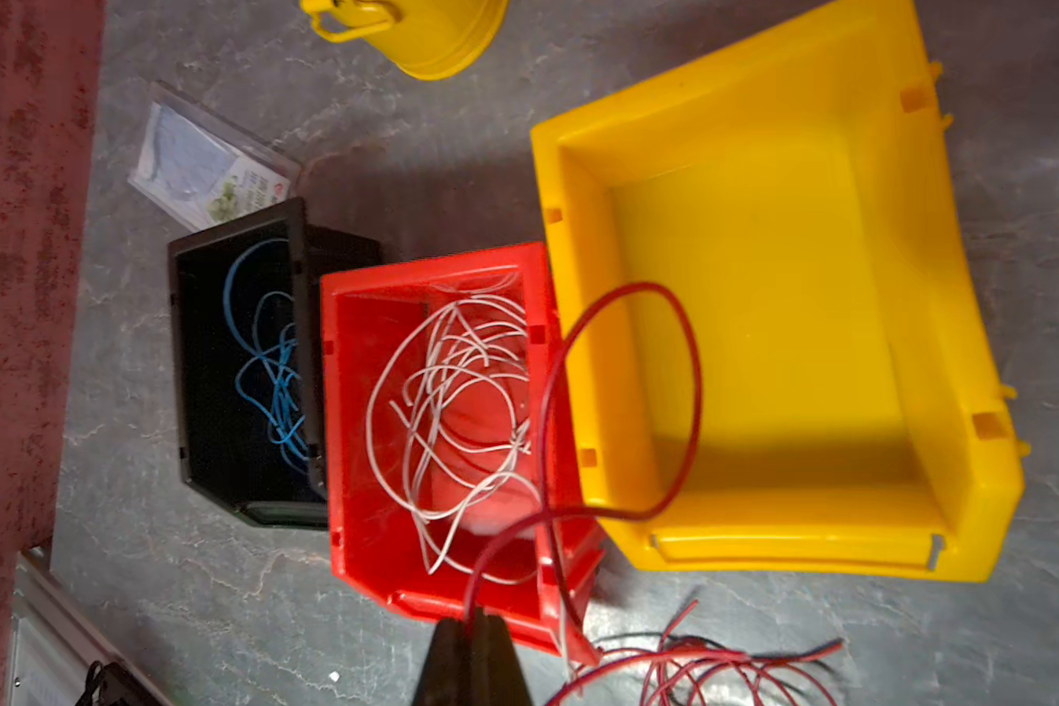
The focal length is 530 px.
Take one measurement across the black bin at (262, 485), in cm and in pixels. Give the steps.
True size: about 19.1 cm
Opposite edges: (223, 507), (285, 201)
Apparent size = sqrt((285 - 223)^2 + (507 - 201)^2) = 312 px
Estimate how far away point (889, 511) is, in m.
0.19
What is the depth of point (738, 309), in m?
0.24
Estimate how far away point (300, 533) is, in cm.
38.9
